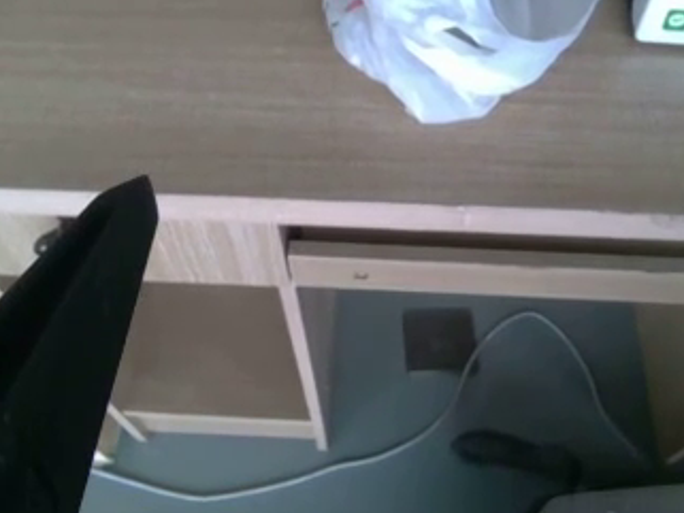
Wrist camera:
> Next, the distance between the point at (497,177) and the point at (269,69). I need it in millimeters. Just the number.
178
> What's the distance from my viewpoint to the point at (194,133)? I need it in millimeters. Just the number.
464
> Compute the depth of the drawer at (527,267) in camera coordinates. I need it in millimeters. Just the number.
525
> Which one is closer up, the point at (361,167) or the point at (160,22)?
point at (361,167)
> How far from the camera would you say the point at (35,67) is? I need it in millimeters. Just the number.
498
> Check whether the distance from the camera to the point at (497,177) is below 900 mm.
yes
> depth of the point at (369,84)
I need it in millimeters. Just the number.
485
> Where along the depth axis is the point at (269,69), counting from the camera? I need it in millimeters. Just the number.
494
